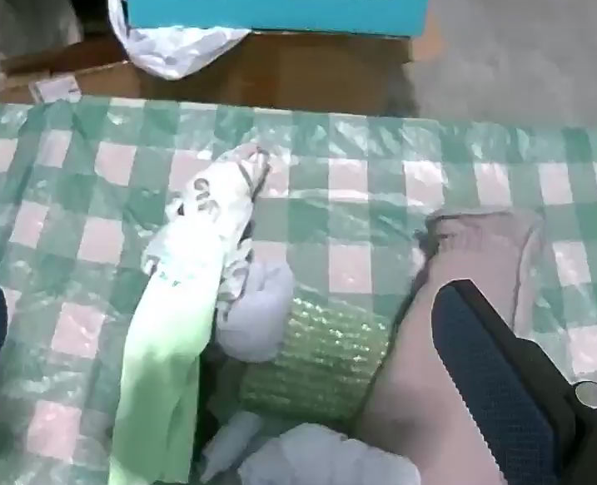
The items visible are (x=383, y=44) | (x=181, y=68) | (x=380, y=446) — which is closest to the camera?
(x=380, y=446)

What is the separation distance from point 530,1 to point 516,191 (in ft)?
3.558

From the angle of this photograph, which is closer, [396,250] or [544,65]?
[396,250]

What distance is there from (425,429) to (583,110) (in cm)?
98.6

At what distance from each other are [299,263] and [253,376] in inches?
3.55

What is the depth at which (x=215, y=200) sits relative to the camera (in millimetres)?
327

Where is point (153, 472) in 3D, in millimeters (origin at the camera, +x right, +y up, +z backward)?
(-78, -138, -272)

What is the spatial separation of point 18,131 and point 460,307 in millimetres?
397

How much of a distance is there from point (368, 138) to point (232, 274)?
0.165m

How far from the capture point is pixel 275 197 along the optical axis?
0.380 metres

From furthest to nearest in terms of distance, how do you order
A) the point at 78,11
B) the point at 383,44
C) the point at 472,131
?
the point at 78,11
the point at 383,44
the point at 472,131

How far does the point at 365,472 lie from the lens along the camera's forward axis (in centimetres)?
23.7

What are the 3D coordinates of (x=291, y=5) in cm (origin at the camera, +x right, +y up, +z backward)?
(-0.3, 26.0, -52.6)

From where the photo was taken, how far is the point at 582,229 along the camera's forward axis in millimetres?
380

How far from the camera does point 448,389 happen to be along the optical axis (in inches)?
10.93

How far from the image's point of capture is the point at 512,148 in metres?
0.401

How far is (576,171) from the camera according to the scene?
39.7 cm

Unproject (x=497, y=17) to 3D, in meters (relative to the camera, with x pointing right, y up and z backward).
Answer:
(0.517, 0.531, -1.127)

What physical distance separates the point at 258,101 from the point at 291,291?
1.395ft

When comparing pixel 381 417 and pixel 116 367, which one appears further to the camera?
pixel 116 367

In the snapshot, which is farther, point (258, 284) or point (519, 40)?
point (519, 40)

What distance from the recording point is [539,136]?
0.403 metres

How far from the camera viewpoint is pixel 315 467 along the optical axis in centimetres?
24.5
